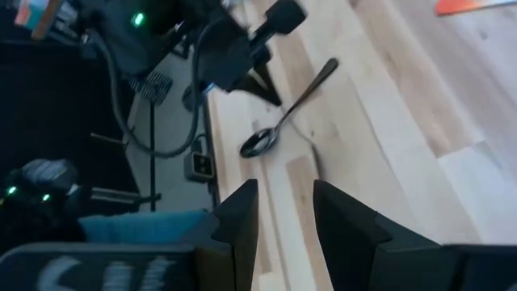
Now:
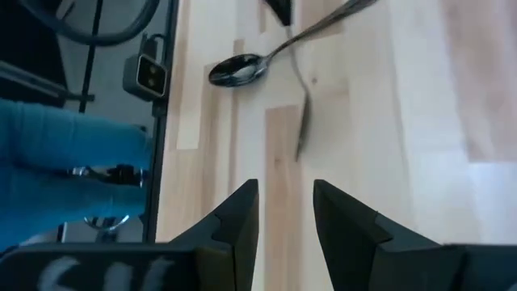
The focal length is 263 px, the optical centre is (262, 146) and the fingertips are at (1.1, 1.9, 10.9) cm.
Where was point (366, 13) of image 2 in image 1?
[333, 76]
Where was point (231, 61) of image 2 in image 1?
[252, 138]
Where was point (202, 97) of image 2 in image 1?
[240, 169]
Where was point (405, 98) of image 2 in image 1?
[377, 124]
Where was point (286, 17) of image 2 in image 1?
[276, 100]
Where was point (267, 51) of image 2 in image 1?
[276, 122]
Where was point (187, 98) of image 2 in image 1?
[229, 172]
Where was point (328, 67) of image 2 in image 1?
[319, 121]
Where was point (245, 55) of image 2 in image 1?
[260, 131]
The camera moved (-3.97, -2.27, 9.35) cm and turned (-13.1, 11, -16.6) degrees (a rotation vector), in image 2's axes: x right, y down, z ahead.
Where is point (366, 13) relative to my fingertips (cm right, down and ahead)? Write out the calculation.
In image 1: (333, 76)
Lens distortion: small
Corrected for the turn = (333, 76) rotated by (13.1, -11, 16.6) degrees = (311, 29)
Shift in x = 311 - 366 = -55 px
Pixels from centre = 311 - 262 = 49 px
Depth = (focal length * move right - pixels from centre * move ahead) / shift = (263 * (-3.97) - 49 * 9.35) / (-55) = (-1044.11 - 458.15) / (-55) = -1502.26 / (-55) = 27.3 cm
Right of the camera: about 10.9 cm
Down from the camera: about -14.0 cm
Offset = (right, down, depth) - fingertips = (10.9, -14.0, 27.3) - (1.1, 1.9, 10.9) = (9.8, -15.9, 16.4) cm
Is that point where the fingertips would close? no
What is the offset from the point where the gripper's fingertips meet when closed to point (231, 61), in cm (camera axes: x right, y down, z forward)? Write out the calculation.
In image 1: (252, 138)
Lens distortion: small
Corrected for the turn = (252, 138) rotated by (13.1, -11, 16.6) degrees = (212, 66)
Shift in x = 212 - 231 = -19 px
Pixels from centre = 212 - 262 = -50 px
Depth = (focal length * move right - pixels from centre * move ahead) / shift = (263 * (-3.97) - (-50) * 9.35) / (-19) = (-1044.11 - (-467.5)) / (-19) = -576.61 / (-19) = 30.3 cm
Right of the camera: about -3.5 cm
Down from the camera: about -10.0 cm
Offset = (right, down, depth) - fingertips = (-3.5, -10.0, 30.3) - (1.1, 1.9, 10.9) = (-4.6, -11.9, 19.4) cm
Is that point where the fingertips would close? no
